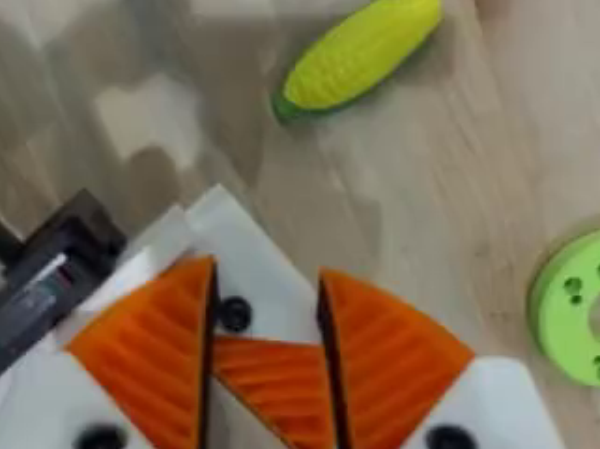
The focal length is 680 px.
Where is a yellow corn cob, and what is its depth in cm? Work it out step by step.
Position in the image: (361, 49)
Endpoints: (335, 26), (380, 84)
Size in pixels = √((380 - 335)² + (84 - 26)²) = 73 px
Actual size ≈ 3.4 cm
Depth = focal length · actual size / size in pixels = 680 · 3.4 / 73 = 31.7 cm
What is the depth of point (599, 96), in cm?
35.4
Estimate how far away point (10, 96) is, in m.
0.342
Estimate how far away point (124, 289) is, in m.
0.179
